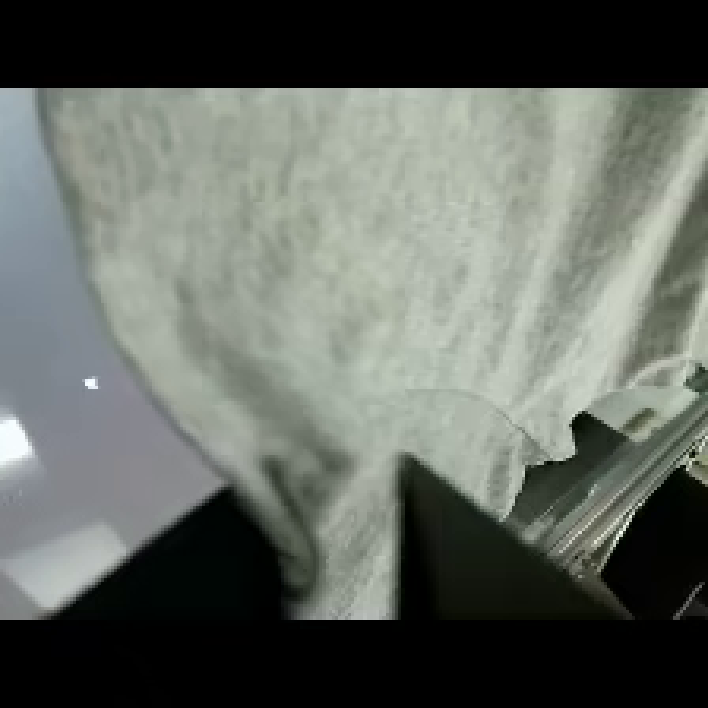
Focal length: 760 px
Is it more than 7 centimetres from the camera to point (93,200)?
Yes
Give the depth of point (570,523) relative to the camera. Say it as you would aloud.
Forty-nine centimetres
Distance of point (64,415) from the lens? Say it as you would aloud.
Seventeen centimetres
